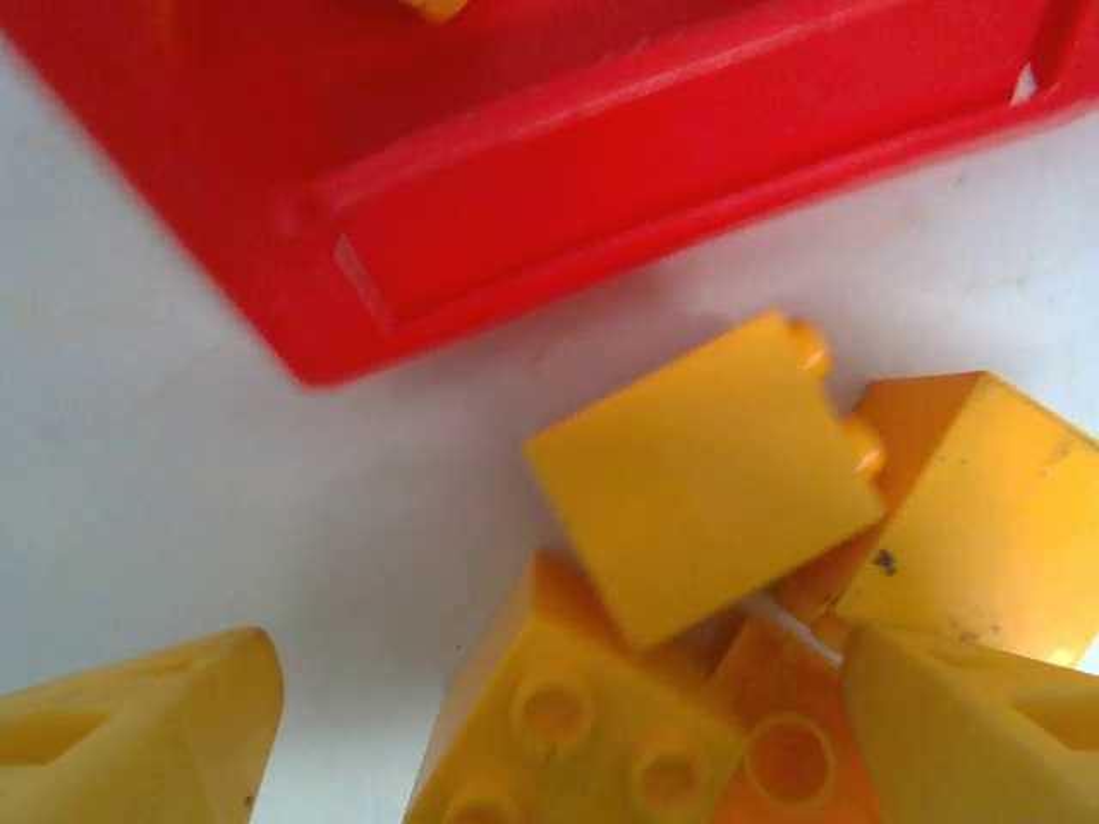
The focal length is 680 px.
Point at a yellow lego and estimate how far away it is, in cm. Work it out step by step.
Location: (711, 476)
Opposite edges: (577, 550), (834, 411)
Apparent size = √((834 - 577)² + (550 - 411)²) = 292 px
True size ≈ 3.9 cm
Distance = focal length × true size / apparent size = 680 × 3.9 / 292 = 9.1 cm
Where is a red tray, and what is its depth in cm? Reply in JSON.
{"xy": [390, 181], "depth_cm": 7.5}
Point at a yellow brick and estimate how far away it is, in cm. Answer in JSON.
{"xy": [983, 553], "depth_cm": 9.0}
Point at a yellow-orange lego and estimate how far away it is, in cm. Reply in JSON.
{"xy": [558, 728], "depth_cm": 8.2}
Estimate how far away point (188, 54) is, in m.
0.063
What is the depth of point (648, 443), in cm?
9.0
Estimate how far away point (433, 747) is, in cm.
9.8
